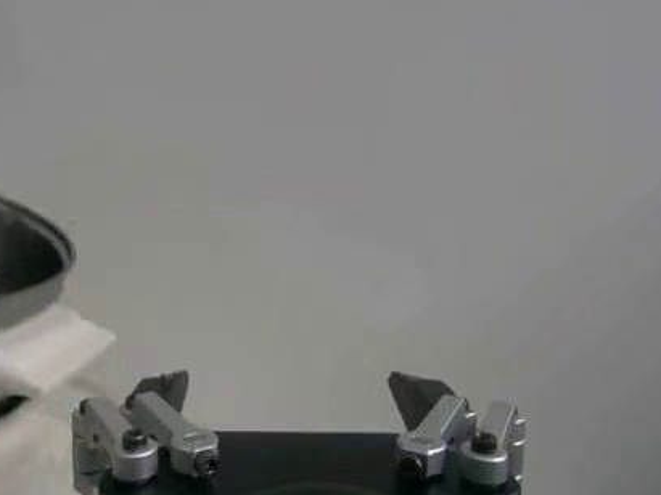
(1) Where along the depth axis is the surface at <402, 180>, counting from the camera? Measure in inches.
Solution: 20.6 inches
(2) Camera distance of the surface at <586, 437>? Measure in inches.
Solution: 22.2 inches
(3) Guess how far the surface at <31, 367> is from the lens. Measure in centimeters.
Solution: 23.3 centimeters
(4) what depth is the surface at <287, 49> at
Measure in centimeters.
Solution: 50.6 centimeters
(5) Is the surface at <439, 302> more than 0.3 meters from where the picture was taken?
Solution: yes
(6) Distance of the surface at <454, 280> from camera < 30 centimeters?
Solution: no
